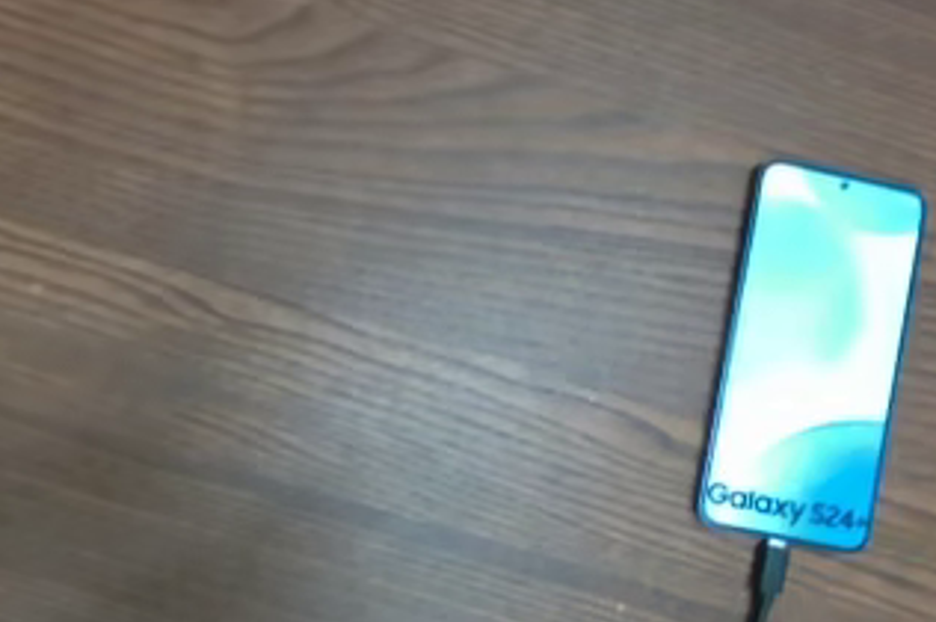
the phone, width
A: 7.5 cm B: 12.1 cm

A

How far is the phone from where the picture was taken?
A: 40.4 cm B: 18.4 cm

A

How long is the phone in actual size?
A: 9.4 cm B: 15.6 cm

B

